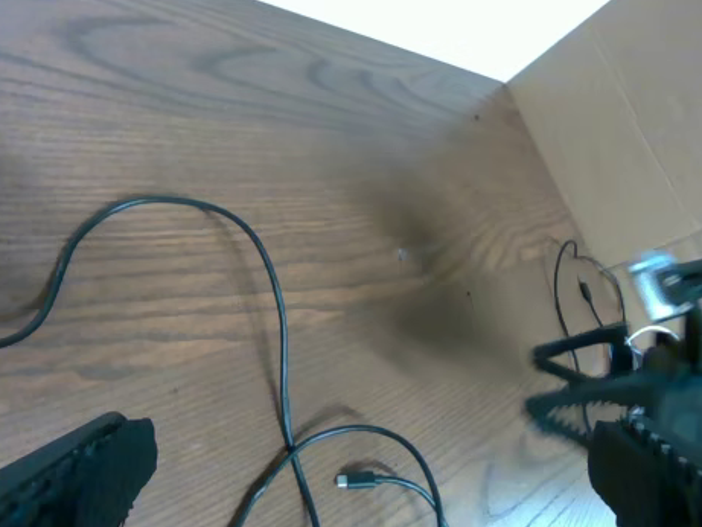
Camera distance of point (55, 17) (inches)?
~14.4 inches

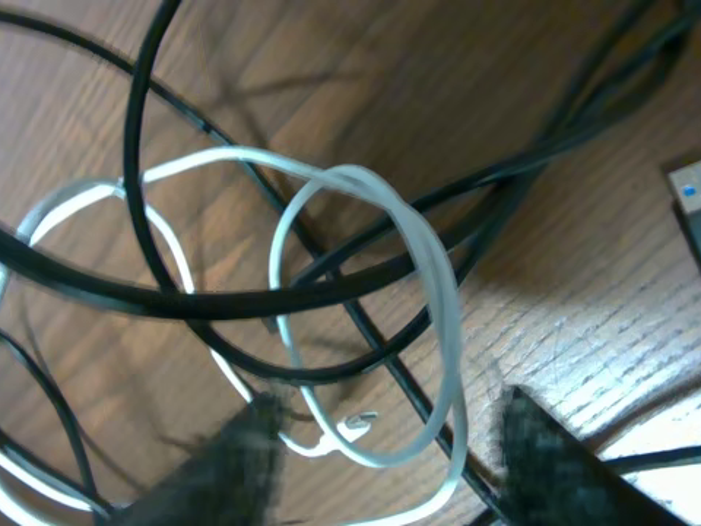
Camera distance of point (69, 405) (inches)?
~9.7 inches

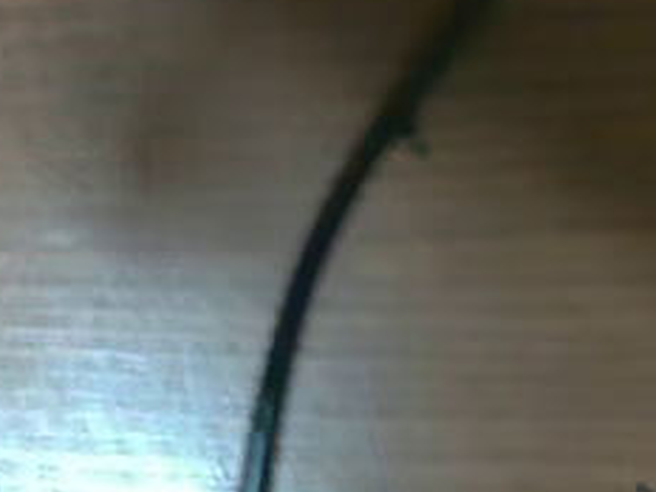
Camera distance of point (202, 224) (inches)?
~6.0 inches

